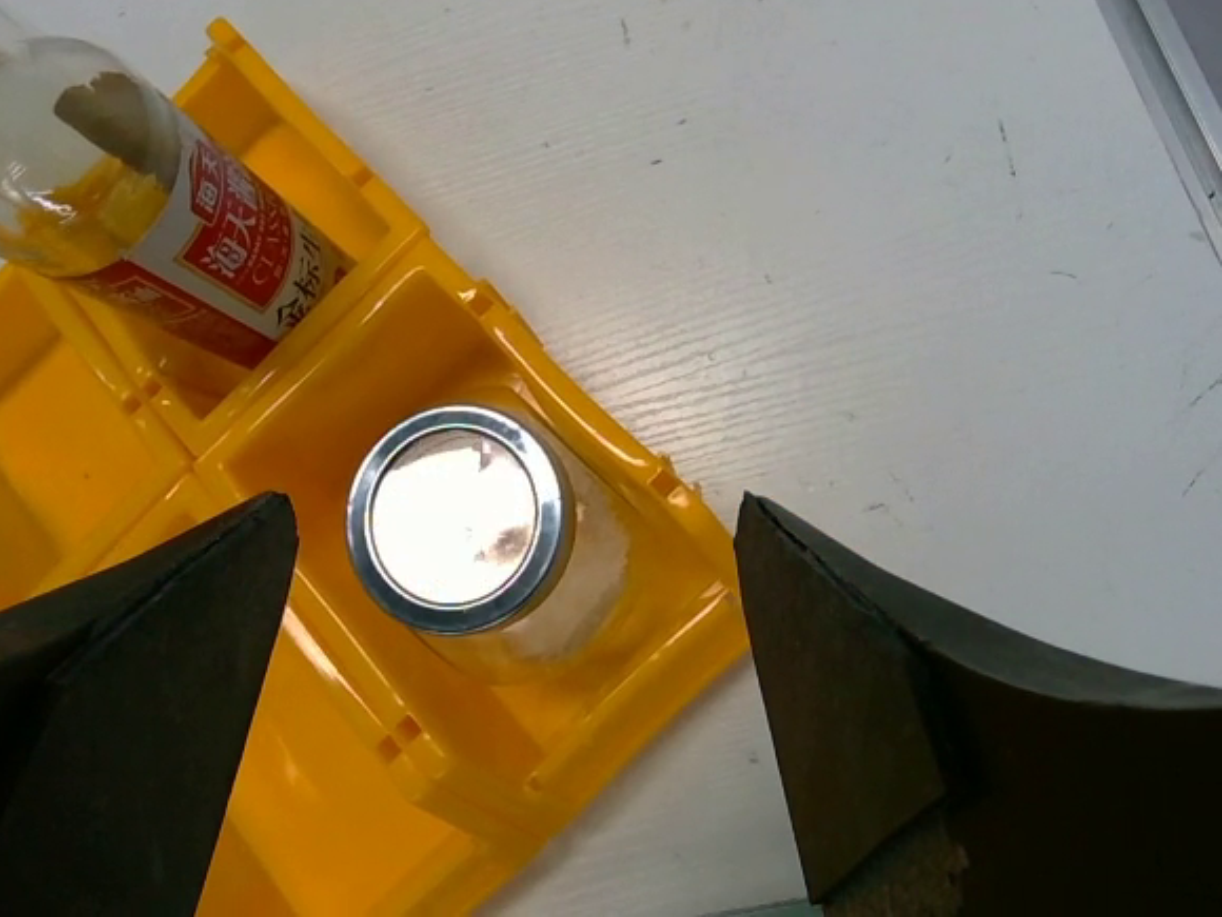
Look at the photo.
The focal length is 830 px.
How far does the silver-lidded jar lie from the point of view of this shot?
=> 23.9 cm.
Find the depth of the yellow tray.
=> 40.4 cm.
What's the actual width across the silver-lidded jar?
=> 6.7 cm.
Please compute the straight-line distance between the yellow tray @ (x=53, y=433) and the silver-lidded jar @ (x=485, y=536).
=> 28.1 cm.
